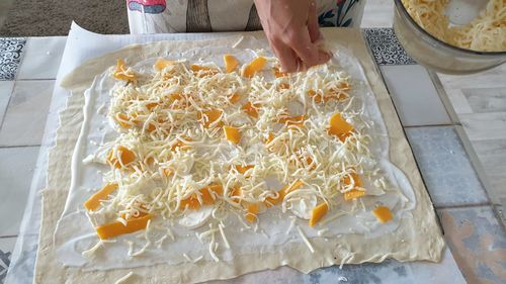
> Please report the distance between the lens and the orange cheese cube located at 122,228. Give it in millimeters. Format: JSON
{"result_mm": 763}
> Along the viewing direction, how far away is pixel 78,136 (millimeters)? Format: JSON
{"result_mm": 849}
> What depth does the camera see pixel 131,128 at (millimeters)? Format: JSON
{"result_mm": 851}
> How far does pixel 355,135 sit from the orange cheese cube located at 122,228 (millimeters)? Format: JSON
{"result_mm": 289}
> Tell me how far into the scene pixel 355,135 sits, measured from the camera. Give it in millimeters. Format: JSON
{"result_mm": 851}
> What depth would a depth sensor at the camera report for pixel 481,29 (millimeters)? Format: JSON
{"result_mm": 745}
